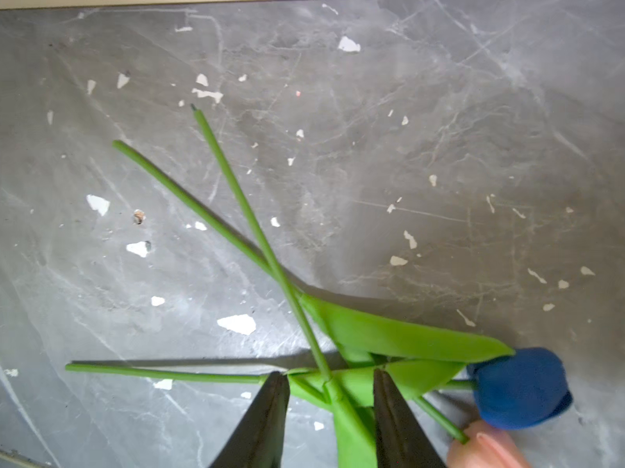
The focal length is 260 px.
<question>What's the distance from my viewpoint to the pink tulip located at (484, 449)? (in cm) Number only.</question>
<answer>12.9</answer>
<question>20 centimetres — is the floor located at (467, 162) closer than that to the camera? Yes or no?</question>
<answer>yes</answer>
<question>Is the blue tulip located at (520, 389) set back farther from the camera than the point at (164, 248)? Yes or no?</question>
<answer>no</answer>
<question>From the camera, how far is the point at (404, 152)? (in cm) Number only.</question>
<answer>15.7</answer>
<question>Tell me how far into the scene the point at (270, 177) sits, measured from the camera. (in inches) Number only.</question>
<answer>6.9</answer>
